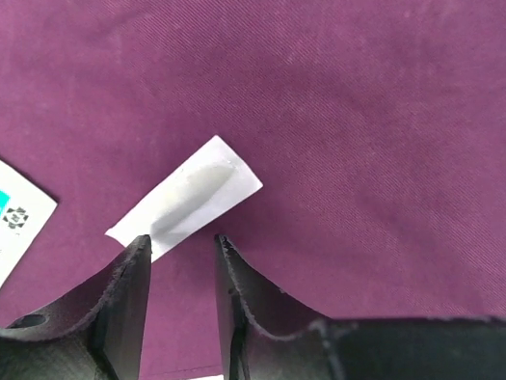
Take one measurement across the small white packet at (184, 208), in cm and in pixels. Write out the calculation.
Actual size ≈ 2.3 cm
Edges: (162, 182), (200, 227)
Size in the image = √((200 - 162)² + (227 - 182)²) = 59 px
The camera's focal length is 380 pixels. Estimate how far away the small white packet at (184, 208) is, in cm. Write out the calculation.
Distance = focal length · actual size / size in the image = 380 · 2.3 / 59 = 14.8 cm
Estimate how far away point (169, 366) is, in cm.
19.6
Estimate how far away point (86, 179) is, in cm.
14.8
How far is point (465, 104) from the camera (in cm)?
10.9
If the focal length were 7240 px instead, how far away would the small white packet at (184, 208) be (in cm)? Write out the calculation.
Distance = focal length · actual size / size in the image = 7240 · 2.3 / 59 = 282.2 cm
